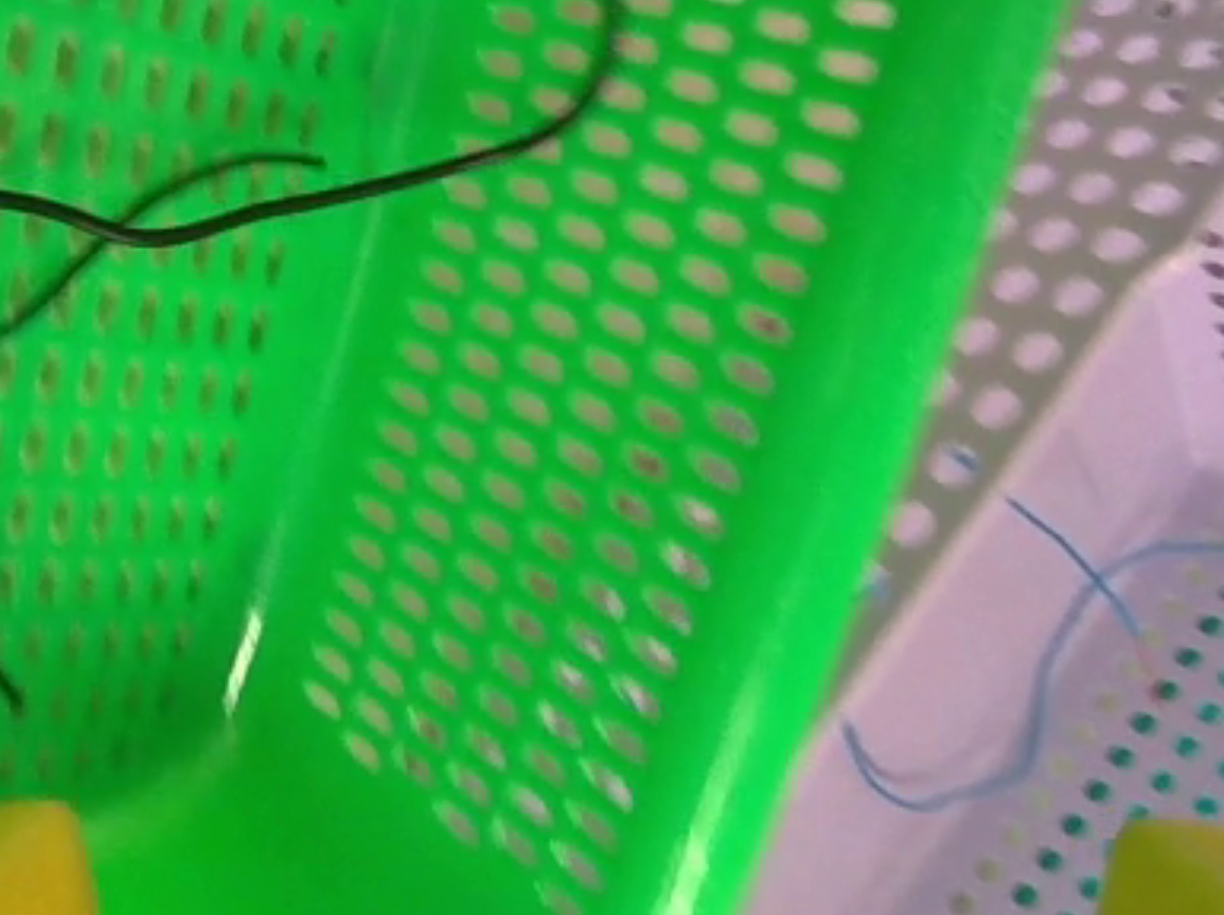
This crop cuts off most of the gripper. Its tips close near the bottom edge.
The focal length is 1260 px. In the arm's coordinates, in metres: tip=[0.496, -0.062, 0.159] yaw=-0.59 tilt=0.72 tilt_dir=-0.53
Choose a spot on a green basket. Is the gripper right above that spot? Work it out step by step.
Green basket: at (405, 548)
Where the gripper would land: (10, 371)
Offset right in the picture ≈ 0.049 m
Offset up in the picture ≈ -0.036 m
Picture right, in the arm's axes = (cos(yaw), sin(yaw)) = (cos(-0.59), sin(-0.59)) = (0.831, -0.556)
Picture up, in the arm's axes = (-sin(yaw), cos(yaw)) = (0.556, 0.831)
Move = offset right · picture right + offset up · picture up = 0.049 · (0.831, -0.556) + (-0.036) · (0.556, 0.831) = (0.021, -0.057) m
New position = tip + move = (0.496, -0.062) + (0.021, -0.057) = (0.517, -0.119) m
Length of the move = √(0.021² + (-0.057)²) = 0.061 m
Lined up (within 0.02 m)? 0.061 ≥ 0.02, so no
